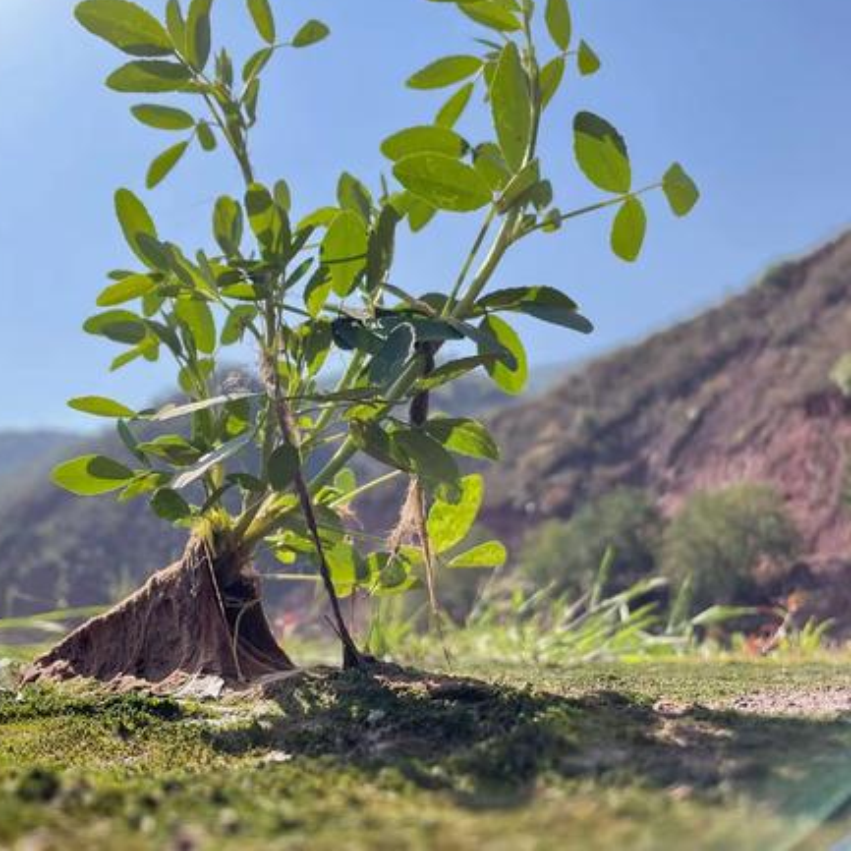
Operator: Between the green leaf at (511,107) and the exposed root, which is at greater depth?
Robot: The more distant is the exposed root.
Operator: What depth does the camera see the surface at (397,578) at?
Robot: The depth is 386 mm.
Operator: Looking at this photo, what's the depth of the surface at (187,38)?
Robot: The depth is 352 mm.
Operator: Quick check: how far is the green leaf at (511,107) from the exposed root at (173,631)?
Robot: Somewhere around 148 mm.
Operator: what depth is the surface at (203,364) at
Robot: About 369 mm.
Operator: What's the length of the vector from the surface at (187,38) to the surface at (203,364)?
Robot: My estimate is 74 mm.
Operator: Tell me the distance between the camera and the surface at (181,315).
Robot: The surface at (181,315) sits about 360 mm away.
